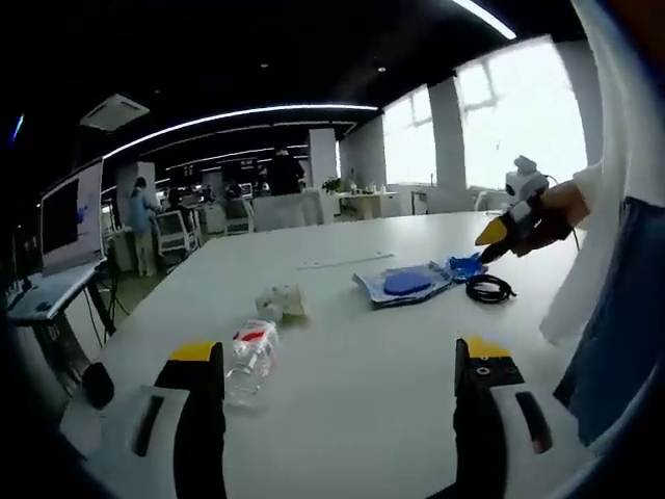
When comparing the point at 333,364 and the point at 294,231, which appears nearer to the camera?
the point at 333,364

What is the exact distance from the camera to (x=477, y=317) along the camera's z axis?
318 millimetres

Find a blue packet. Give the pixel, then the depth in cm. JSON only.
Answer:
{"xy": [466, 266], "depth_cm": 49.7}

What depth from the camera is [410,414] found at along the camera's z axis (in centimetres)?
17.5

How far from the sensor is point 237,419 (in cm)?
16.7

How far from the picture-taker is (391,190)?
174.40 inches

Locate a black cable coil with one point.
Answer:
(489,287)

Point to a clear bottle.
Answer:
[250,359]

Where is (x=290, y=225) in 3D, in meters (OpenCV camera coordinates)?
(-0.303, -0.137, 1.341)

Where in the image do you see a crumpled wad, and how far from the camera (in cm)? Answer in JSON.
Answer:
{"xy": [281, 304], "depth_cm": 34.2}

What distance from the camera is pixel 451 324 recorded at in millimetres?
315

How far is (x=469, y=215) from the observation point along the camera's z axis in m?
1.292

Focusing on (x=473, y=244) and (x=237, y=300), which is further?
(x=473, y=244)

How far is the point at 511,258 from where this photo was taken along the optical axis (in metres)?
0.548

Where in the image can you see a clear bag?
(407, 283)

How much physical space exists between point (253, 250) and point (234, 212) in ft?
7.263

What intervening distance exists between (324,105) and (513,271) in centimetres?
471.1

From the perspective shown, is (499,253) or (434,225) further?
(434,225)

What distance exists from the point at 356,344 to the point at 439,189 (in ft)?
10.444

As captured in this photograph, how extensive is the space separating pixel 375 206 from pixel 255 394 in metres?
3.721

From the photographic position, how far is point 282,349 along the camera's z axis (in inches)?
11.48

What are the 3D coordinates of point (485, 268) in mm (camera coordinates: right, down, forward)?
(379, 56, 472)

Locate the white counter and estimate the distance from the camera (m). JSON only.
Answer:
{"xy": [364, 417], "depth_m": 0.179}
